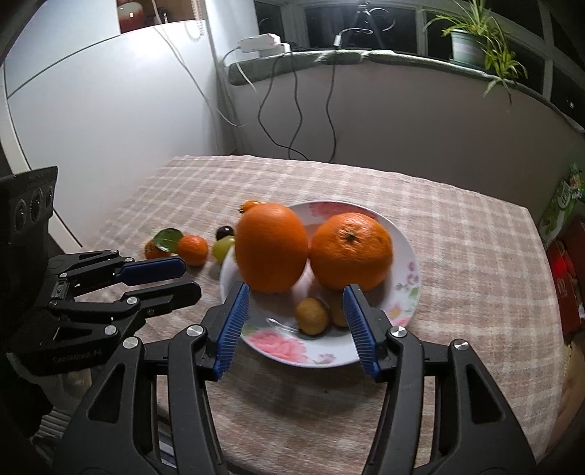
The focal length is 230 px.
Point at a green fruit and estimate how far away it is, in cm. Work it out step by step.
Pixel: (220, 249)
Endpoints: (215, 258), (229, 235)
Size in the image = sqrt((229 - 215)^2 + (258 - 235)^2) = 27 px
Physical size ≈ 3.0 cm
Distance = focal length * physical size / size in the image = 230 * 3.0 / 27 = 25.6 cm
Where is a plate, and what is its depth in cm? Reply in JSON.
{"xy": [271, 332], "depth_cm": 16.5}
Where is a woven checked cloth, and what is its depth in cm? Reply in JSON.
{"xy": [281, 419], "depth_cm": 12.9}
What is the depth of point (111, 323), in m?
0.09
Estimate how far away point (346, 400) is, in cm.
13.4
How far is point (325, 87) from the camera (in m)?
0.51
